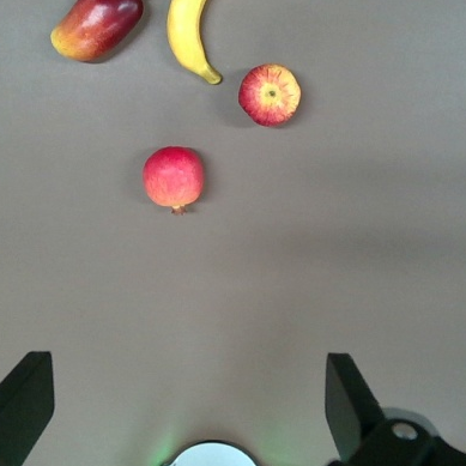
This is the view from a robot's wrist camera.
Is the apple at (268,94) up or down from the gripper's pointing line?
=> up
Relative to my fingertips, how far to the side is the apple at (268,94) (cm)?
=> right 6.9 cm
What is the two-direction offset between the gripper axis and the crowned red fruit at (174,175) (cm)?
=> left 4.4 cm; up 5.8 cm
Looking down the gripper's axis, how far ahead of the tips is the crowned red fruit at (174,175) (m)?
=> 0.410 m
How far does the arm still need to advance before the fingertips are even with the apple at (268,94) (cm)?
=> 39.3 cm
